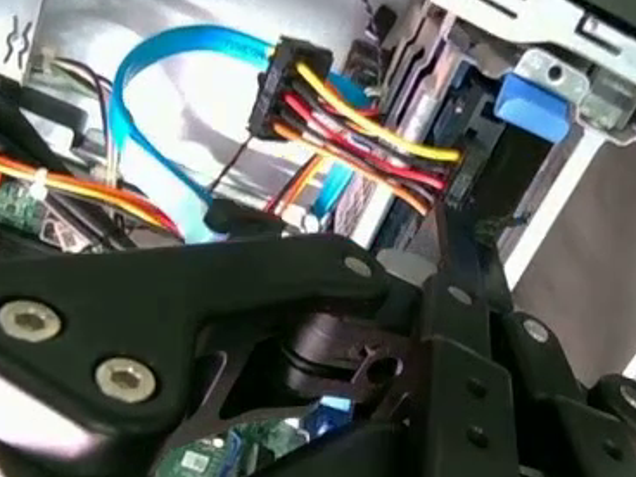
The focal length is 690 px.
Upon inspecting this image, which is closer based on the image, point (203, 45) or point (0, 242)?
point (203, 45)

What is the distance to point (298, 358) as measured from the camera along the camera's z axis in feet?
0.356

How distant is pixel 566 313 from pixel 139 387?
22.5 cm

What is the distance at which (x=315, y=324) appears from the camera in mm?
106

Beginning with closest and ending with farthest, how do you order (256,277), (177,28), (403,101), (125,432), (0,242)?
(125,432) < (256,277) < (177,28) < (403,101) < (0,242)

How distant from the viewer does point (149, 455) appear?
0.234ft

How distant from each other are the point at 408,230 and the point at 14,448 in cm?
12.0

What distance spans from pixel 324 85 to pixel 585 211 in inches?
6.50

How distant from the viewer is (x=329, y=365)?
0.110 meters

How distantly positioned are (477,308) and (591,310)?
0.147 m

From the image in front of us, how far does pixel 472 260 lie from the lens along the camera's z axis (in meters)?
0.136

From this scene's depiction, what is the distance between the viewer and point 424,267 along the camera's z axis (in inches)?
5.21

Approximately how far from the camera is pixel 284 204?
26.1 centimetres

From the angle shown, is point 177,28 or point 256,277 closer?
point 256,277

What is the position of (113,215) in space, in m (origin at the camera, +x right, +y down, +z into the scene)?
(-0.076, -0.008, 0.269)

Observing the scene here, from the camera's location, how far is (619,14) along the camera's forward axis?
0.433ft

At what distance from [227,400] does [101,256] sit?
0.031 metres

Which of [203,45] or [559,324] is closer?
[203,45]

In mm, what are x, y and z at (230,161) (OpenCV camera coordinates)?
(-39, -35, 325)

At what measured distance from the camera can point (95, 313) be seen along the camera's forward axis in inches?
3.11

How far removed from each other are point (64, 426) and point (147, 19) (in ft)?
0.876

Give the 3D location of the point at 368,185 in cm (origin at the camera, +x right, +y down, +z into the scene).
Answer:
(1.5, -1.5, 19.4)

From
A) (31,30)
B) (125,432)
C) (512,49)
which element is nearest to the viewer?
(125,432)
